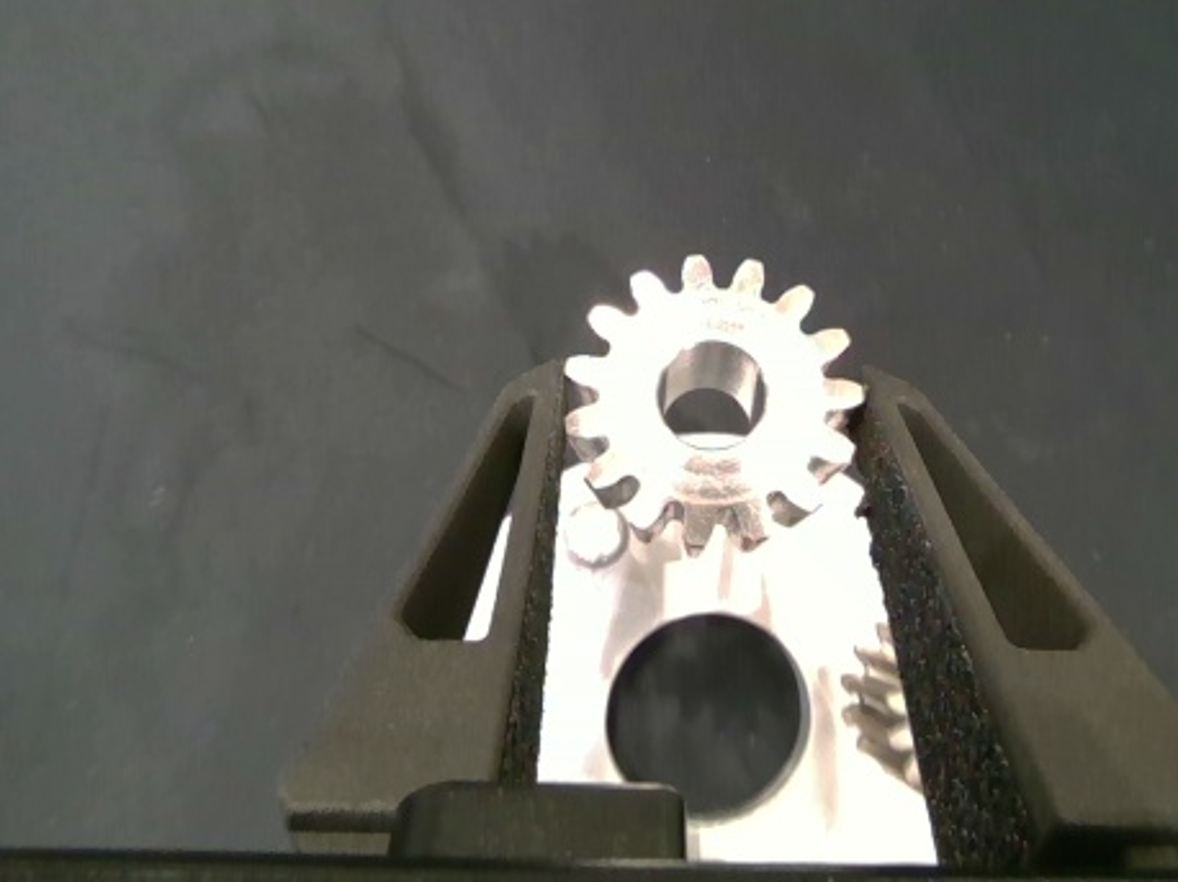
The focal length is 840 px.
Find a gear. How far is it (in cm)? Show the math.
Position in the image: (708, 340)
Endpoints: (679, 291), (756, 544)
Size in the image = sqrt((756 - 679)**2 + (544 - 291)**2) = 264 px
Real size ~ 3.6 cm
Depth = focal length * real size / size in the image = 840 * 3.6 / 264 = 11.5 cm
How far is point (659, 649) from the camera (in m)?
0.211
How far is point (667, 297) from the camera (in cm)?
11.6
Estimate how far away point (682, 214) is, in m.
0.229
